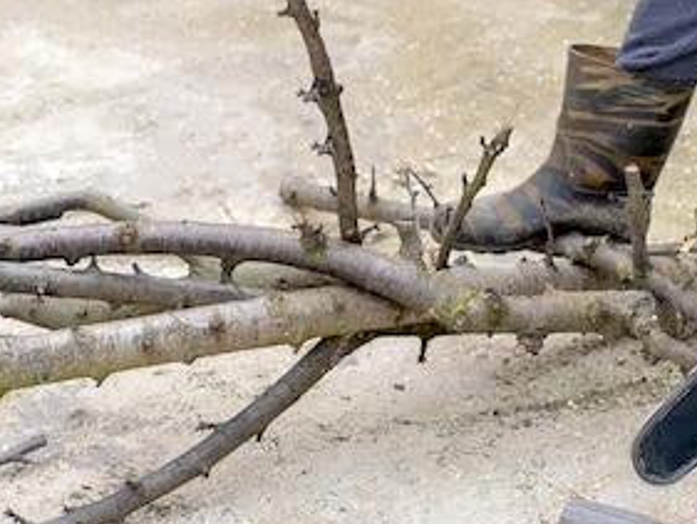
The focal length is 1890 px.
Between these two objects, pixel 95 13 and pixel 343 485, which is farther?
pixel 95 13

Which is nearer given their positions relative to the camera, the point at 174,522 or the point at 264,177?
the point at 174,522

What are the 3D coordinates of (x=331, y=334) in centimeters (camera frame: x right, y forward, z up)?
(-2, 257, -10)

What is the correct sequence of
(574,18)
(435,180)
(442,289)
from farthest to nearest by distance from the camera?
1. (574,18)
2. (435,180)
3. (442,289)

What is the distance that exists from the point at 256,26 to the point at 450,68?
490 millimetres

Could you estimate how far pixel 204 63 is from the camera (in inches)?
159

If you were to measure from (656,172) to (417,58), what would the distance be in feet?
4.36

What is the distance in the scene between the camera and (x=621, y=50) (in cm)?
264

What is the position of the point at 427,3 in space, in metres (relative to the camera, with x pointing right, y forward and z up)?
(0.18, 4.27, 0.58)

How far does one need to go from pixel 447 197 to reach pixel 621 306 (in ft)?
2.67

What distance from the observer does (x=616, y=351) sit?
295 cm

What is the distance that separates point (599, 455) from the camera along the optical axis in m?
2.68

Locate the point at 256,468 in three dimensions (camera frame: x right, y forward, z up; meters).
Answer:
(-0.13, 2.72, -0.30)

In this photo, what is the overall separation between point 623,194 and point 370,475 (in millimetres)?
556

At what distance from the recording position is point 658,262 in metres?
2.70

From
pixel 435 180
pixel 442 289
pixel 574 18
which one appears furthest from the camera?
pixel 574 18

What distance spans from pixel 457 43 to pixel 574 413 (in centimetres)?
145

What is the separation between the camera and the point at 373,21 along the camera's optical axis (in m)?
4.19

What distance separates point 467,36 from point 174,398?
1477 mm

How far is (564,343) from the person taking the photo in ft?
9.77

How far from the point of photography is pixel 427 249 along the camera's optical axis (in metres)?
2.74

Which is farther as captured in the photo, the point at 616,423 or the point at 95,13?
the point at 95,13

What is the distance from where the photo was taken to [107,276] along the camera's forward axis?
8.34ft
